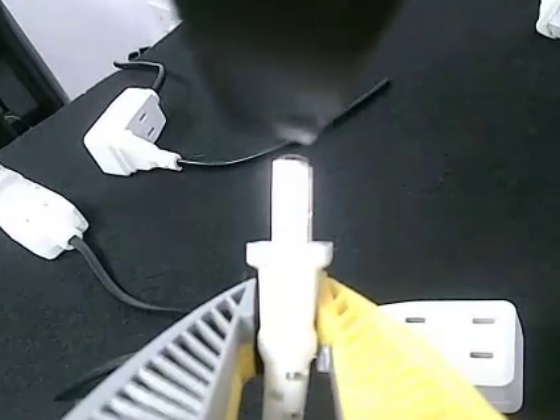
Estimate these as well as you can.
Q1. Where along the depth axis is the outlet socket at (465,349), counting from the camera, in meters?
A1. 0.185

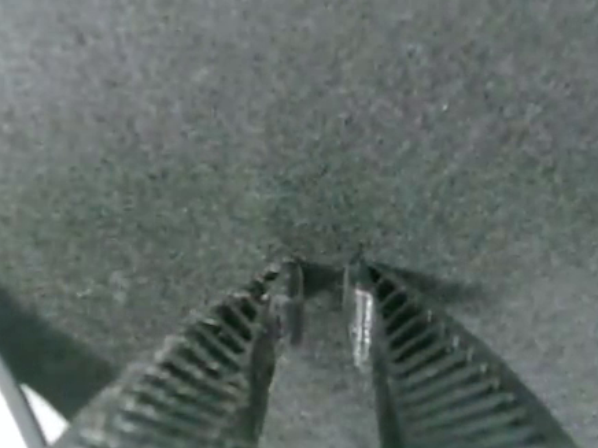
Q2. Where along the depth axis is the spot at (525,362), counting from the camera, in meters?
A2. 0.120

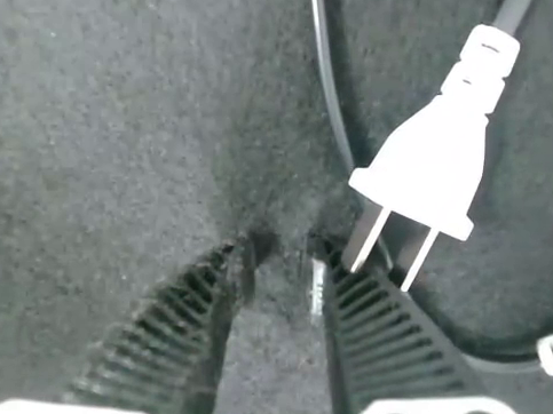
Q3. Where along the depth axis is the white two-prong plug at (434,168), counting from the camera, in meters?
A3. 0.102

